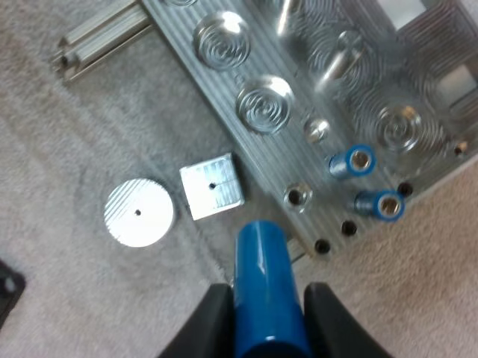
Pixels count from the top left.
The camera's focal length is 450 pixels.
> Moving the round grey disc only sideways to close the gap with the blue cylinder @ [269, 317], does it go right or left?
right
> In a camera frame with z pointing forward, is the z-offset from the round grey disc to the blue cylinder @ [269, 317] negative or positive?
negative
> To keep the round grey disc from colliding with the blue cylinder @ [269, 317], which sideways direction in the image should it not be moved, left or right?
right
